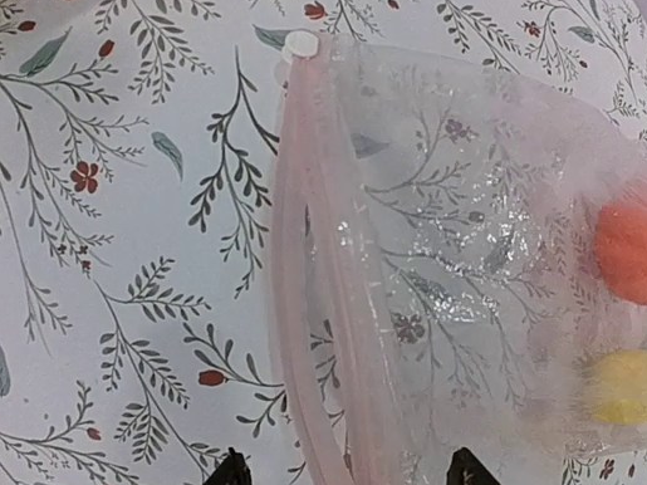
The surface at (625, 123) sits 0.261m from the camera.
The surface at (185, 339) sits 0.171m from the camera.
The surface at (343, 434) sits 0.185m from the camera.
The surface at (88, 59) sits 0.167m from the camera.
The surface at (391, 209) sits 0.200m from the camera.
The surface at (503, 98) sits 0.226m from the camera.
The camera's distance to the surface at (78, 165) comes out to 0.163m.
